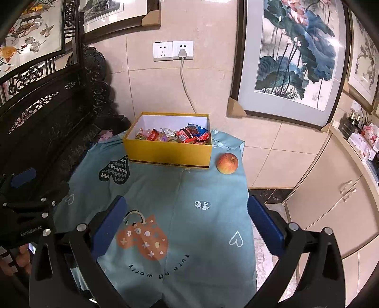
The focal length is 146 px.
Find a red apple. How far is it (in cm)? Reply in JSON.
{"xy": [227, 163], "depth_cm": 50.2}
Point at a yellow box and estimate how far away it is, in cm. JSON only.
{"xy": [169, 153], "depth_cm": 51.9}
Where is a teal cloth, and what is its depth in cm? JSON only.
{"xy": [189, 189], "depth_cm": 49.1}
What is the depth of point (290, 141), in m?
0.745
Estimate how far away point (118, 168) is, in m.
0.545
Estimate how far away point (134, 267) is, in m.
0.280
